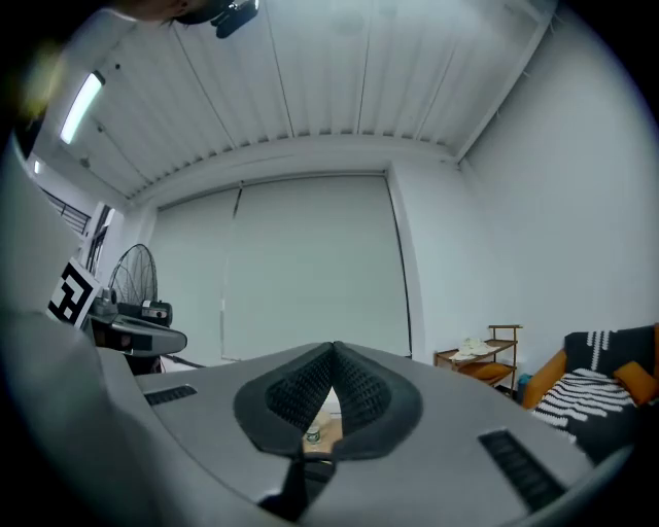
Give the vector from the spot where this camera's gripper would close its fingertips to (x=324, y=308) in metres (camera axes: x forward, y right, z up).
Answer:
(1.372, -0.057, -0.365)

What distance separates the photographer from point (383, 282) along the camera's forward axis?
5.054 feet

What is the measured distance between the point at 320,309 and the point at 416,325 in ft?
3.043

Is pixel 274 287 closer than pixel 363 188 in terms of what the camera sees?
Yes

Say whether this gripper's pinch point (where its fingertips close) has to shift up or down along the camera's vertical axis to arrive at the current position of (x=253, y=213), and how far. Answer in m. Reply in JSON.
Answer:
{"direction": "up", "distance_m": 0.691}

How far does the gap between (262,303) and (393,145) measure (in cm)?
245.1

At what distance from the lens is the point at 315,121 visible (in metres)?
1.509

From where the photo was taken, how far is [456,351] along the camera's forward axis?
1.073 meters

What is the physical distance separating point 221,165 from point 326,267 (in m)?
1.955

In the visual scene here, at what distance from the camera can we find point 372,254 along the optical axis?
1.614 metres

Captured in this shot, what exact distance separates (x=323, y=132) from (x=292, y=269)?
5.832 feet

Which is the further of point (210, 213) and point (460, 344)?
point (210, 213)

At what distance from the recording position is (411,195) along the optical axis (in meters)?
1.543

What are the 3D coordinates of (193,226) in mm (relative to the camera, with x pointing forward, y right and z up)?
(1761, -1958, 540)

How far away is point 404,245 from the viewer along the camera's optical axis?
1.568 meters

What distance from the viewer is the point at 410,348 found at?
1.375 meters

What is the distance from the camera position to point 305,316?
1.457 metres

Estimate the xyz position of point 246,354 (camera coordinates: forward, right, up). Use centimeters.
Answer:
(136.3, -86.9, -91.8)

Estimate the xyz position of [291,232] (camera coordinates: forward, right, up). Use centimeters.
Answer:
(168.9, -43.9, 36.6)

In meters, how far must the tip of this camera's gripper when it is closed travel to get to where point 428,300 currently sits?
1.456

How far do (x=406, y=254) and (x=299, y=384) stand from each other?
5.483ft

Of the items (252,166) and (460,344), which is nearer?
(460,344)

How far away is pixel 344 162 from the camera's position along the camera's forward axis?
1.807m

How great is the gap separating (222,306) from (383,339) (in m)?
1.723

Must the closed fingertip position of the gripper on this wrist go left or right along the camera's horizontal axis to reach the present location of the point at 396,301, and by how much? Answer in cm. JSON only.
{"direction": "right", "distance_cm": 66.7}
